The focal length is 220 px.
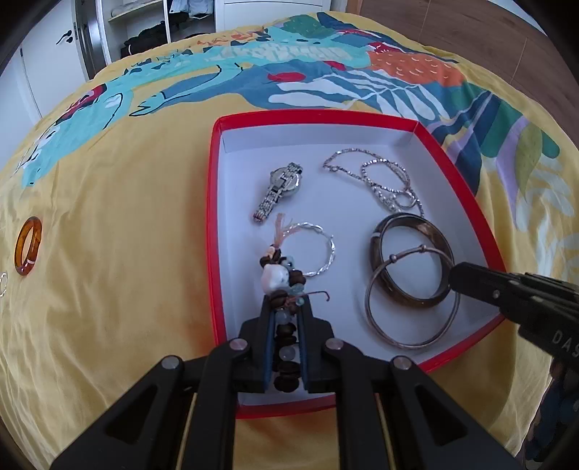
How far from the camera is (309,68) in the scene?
1.023ft

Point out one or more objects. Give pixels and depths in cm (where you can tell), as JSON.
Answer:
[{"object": "thin bangle", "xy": [367, 308]}, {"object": "silver watch", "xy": [280, 188], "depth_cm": 16.1}, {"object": "red box", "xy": [214, 217], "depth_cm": 12.3}, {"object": "amber ring", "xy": [36, 235]}, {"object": "silver chain necklace", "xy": [380, 177]}, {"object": "twisted silver hoop", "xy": [328, 253]}]

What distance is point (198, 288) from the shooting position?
0.129m

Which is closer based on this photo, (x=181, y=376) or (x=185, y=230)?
(x=181, y=376)

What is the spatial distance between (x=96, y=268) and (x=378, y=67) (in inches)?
23.89

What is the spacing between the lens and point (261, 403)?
98mm

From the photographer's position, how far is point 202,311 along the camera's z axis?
0.123m

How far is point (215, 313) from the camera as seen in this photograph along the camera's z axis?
9.6 centimetres

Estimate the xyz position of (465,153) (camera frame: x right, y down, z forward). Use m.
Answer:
(0.235, -0.119, 0.202)

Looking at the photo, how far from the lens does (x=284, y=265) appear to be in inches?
4.90

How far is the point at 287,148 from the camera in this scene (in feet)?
0.621

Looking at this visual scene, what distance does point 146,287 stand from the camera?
127 mm

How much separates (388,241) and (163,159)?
0.698 ft

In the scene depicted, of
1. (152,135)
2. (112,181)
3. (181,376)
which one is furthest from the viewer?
(152,135)

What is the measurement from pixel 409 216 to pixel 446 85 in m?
0.406

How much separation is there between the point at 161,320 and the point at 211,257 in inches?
2.34

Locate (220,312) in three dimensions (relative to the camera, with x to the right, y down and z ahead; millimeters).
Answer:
(-32, 34, 102)

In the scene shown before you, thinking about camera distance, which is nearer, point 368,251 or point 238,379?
point 238,379
